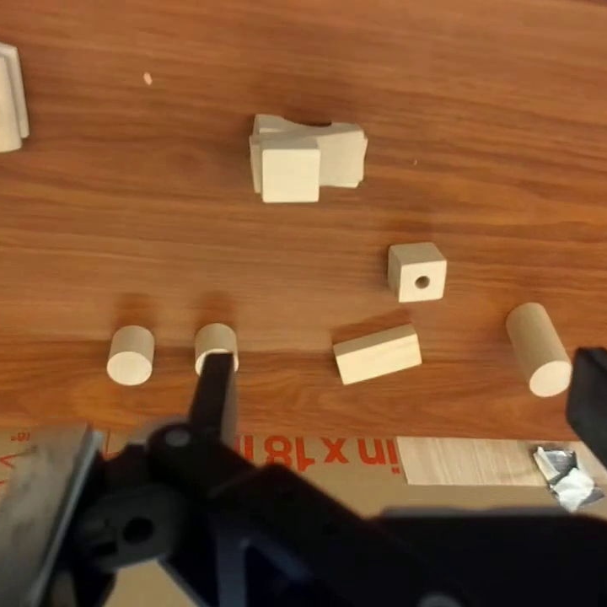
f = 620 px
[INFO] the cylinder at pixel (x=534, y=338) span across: 0.031 m
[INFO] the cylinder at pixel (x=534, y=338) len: 0.068 m
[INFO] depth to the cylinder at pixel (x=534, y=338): 0.440 m
